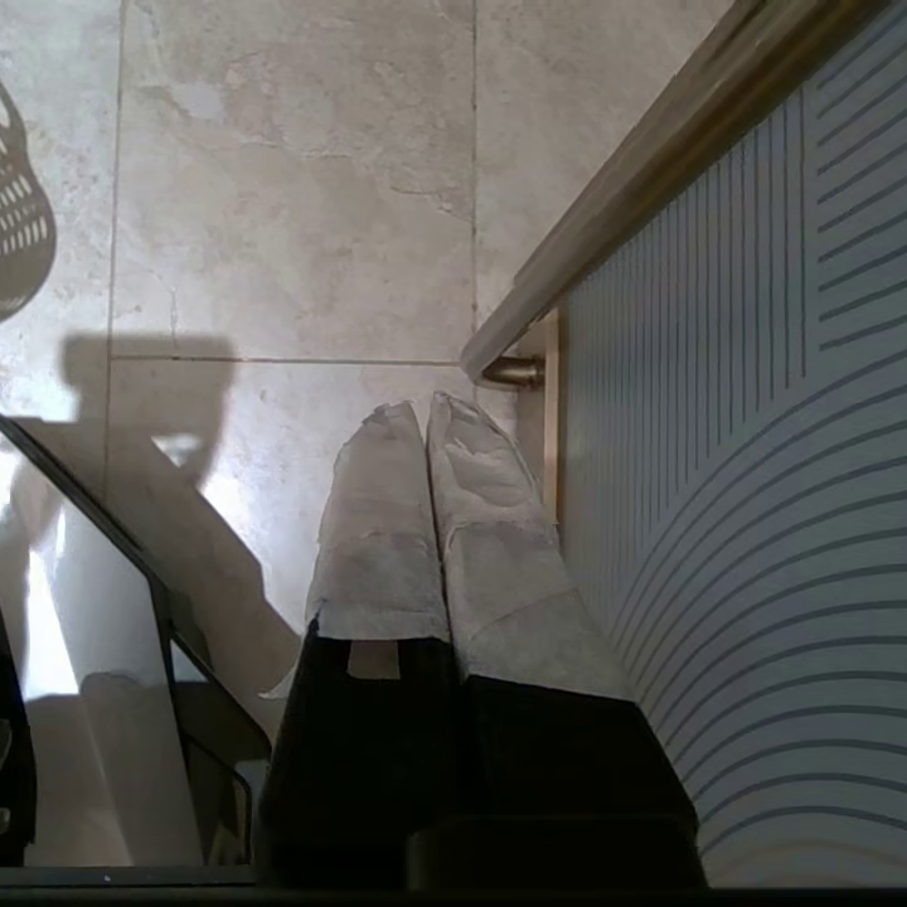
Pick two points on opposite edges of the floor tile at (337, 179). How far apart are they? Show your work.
Actual span ≈ 32.0 cm
Edges: (120, 177), (470, 181)
Apparent span = √((470 - 120)² + (181 - 177)²) = 350 px
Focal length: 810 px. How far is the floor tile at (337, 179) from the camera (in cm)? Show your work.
Depth = focal length × actual span / apparent span = 810 × 32.0 / 350 = 74.1 cm
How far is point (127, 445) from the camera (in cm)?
72.1
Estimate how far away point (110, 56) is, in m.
0.742
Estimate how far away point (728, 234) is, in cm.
36.5
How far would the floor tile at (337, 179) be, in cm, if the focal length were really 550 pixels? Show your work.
Depth = focal length × actual span / apparent span = 550 × 32.0 / 350 = 50.3 cm
